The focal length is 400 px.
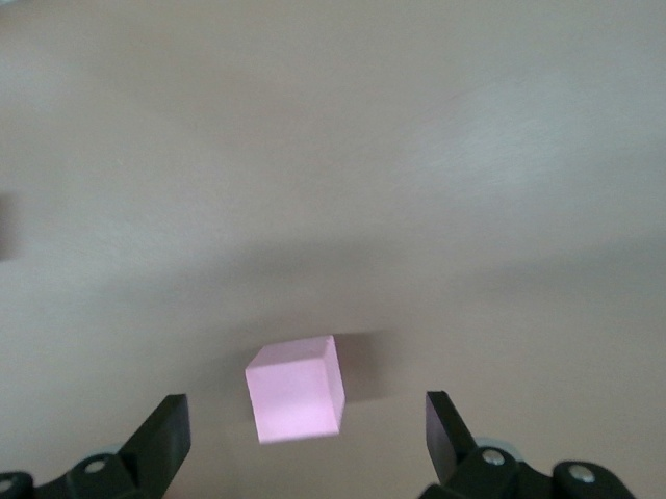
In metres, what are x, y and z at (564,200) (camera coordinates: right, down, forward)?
(0.181, -0.040, 0.316)

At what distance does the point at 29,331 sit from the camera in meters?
0.377

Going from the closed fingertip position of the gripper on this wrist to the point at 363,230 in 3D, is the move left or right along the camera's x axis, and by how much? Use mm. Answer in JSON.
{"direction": "right", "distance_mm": 34}

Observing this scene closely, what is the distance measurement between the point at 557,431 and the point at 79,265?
445 mm

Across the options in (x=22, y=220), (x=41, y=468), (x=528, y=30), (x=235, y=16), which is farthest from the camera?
(x=41, y=468)

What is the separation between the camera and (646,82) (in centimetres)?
30.1

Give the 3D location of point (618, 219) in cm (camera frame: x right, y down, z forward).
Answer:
(22.2, -2.5, 31.4)

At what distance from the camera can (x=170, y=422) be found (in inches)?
5.17

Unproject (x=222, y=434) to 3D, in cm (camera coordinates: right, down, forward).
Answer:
(-10.5, 17.0, 37.2)

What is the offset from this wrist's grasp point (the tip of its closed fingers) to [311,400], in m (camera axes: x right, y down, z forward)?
(-0.006, 0.045, 0.118)

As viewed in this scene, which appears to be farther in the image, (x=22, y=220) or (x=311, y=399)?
(x=22, y=220)

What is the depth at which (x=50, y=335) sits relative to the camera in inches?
14.80

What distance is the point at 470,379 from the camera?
13.42 inches

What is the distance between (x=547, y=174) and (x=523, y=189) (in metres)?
0.022

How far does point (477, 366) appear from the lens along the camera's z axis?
0.339 meters

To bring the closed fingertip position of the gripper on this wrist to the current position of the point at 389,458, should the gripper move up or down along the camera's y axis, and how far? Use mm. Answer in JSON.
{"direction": "down", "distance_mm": 126}

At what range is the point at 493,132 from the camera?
0.316 meters

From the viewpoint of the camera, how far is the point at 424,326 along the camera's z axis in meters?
0.340

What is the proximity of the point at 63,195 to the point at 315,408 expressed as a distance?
0.954 ft

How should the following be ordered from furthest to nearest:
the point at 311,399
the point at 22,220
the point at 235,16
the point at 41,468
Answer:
1. the point at 41,468
2. the point at 22,220
3. the point at 235,16
4. the point at 311,399

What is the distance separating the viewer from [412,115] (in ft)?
1.053

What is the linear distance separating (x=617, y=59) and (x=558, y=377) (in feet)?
0.832

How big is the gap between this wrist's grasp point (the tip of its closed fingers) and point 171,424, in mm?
54

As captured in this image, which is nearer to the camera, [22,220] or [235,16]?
[235,16]

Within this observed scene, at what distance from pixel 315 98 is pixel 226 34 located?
0.300ft

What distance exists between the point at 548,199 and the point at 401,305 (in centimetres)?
14.5

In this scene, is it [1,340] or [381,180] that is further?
[1,340]
